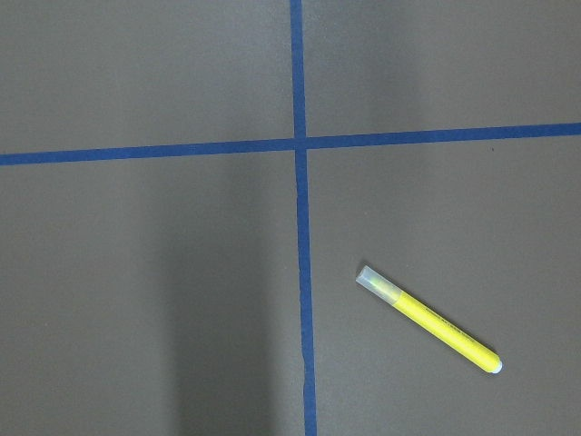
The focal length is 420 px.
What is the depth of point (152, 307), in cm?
36.6
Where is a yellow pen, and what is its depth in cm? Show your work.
Pixel: (427, 318)
Edge pixels: (360, 271), (500, 369)
Span in the image = √((500 - 360)² + (369 - 271)²) = 171 px
Actual span ≈ 13.6 cm
Distance from the camera = focal length · actual span / span in the image = 420 · 13.6 / 171 = 33.4 cm
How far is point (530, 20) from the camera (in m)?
0.348
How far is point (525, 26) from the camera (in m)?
0.348
